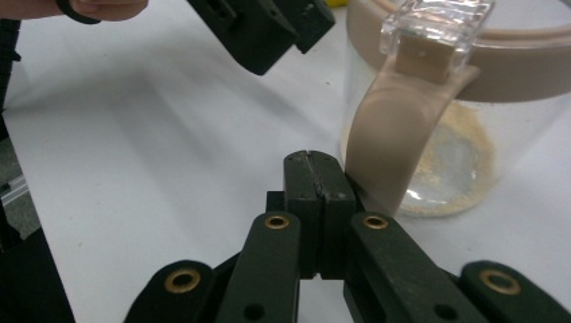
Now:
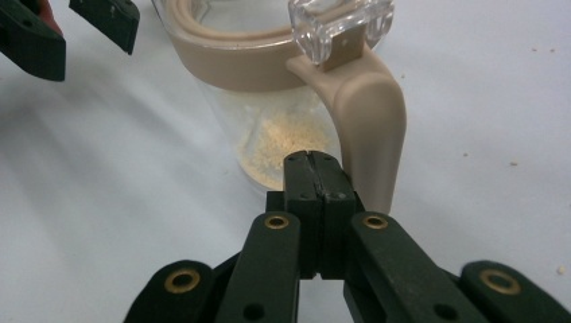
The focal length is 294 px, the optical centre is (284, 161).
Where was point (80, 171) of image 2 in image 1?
[197, 164]
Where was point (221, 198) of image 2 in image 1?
hidden
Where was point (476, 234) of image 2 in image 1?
out of view
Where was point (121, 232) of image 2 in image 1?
hidden
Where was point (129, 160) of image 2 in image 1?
[255, 161]
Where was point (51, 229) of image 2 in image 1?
[171, 226]
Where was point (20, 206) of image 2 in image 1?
[133, 193]
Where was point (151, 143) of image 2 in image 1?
[278, 144]
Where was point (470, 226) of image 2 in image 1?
out of view
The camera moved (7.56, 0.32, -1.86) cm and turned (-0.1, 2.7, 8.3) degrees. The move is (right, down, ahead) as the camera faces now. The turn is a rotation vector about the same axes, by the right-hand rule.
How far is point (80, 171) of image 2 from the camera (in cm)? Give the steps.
Same point in image 1: (197, 164)
Lens distortion: small
With the camera's turn undone = (197, 164) rotated by (0.1, -2.7, -8.3) degrees = (183, 177)
Disparity in x = 183 − 80 = 103 px
Pixels from centre = 183 − 284 = -101 px
Depth = (focal length × move right − pixels from centre × move ahead) / disparity = (294 × 7.56 − (-101) × (-1.86)) / 103 = (2222.64 − 187.86) / 103 = 2034.78 / 103 = 19.8 cm
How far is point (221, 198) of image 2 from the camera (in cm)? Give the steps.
Same point in image 1: hidden, so can't triangulate
Estimated depth ≈ 16.2 cm
